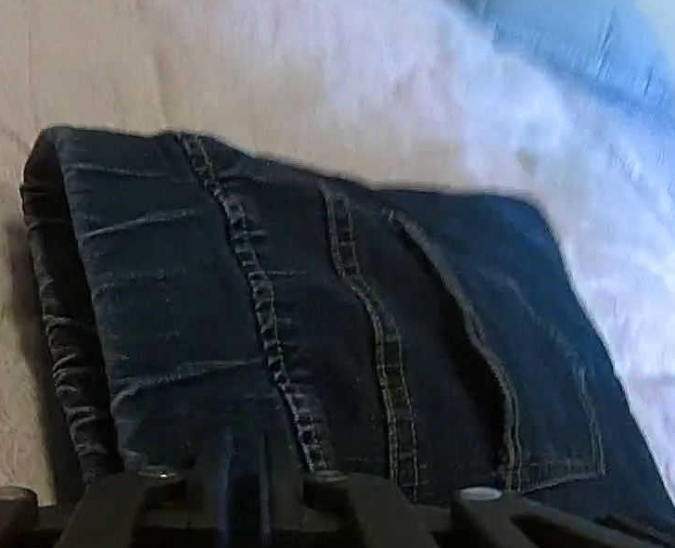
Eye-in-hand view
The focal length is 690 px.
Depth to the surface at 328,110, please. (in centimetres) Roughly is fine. 42 centimetres
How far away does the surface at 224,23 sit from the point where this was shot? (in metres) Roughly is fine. 0.42 metres
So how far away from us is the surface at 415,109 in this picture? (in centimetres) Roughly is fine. 49 centimetres
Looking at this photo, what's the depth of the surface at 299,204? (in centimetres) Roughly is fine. 22 centimetres
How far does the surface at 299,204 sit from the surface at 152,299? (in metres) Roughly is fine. 0.07 metres
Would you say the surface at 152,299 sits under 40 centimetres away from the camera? Yes
